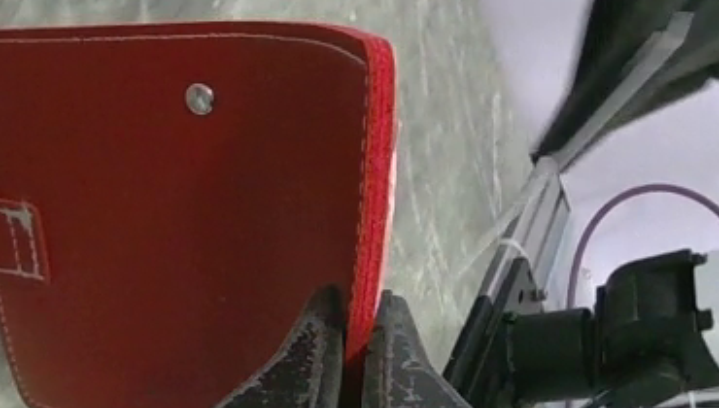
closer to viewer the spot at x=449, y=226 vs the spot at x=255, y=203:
the spot at x=255, y=203
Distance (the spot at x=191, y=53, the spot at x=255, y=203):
3.1 cm
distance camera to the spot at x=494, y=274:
62.2 cm
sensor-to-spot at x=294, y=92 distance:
15.3 cm
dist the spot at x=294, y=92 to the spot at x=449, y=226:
41.9 cm
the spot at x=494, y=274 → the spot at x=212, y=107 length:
48.0 cm
